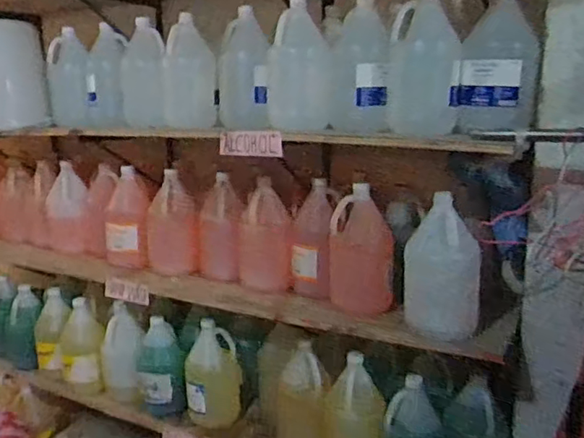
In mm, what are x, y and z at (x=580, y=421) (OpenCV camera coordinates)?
(491, 346, 962)

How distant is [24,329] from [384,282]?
1.386 meters

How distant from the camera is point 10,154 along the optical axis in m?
2.217

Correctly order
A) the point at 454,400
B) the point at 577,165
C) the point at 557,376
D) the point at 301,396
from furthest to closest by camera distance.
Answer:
the point at 301,396 → the point at 454,400 → the point at 557,376 → the point at 577,165

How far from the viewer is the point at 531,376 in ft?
4.143

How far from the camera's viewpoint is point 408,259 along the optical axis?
1302 mm

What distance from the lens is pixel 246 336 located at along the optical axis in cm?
168.9

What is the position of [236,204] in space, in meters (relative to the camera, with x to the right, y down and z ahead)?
(-0.154, -0.039, 1.573)

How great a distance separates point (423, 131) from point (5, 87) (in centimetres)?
140.2

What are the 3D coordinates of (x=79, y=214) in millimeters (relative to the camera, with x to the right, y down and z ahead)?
(-724, -16, 1920)

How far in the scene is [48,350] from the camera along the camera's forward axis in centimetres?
195.0

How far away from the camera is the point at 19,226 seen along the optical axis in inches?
82.87

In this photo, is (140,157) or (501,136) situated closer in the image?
(501,136)

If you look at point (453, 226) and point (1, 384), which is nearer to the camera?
point (453, 226)

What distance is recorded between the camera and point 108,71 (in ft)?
5.725

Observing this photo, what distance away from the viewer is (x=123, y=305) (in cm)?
179.8

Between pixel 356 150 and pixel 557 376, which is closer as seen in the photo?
pixel 557 376

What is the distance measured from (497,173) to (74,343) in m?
1.449

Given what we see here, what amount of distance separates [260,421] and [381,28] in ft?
3.724

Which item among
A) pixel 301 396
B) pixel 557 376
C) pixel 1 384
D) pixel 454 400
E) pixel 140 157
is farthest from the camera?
pixel 1 384

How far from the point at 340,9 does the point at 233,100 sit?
1.203ft

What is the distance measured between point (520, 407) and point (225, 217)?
34.77 inches

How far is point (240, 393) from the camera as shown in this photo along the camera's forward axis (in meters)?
1.704
